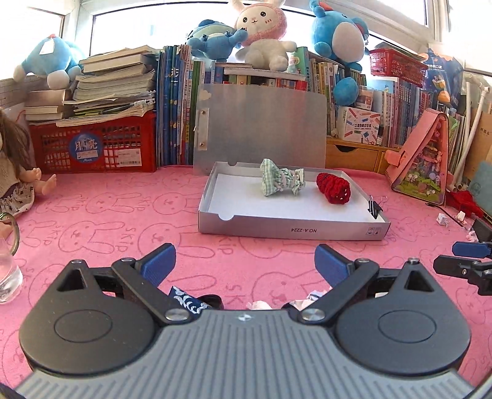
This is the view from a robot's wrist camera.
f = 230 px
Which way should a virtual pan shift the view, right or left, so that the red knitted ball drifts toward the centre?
right
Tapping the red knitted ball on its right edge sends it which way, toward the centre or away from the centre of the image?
toward the centre
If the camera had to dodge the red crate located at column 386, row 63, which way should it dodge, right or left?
left
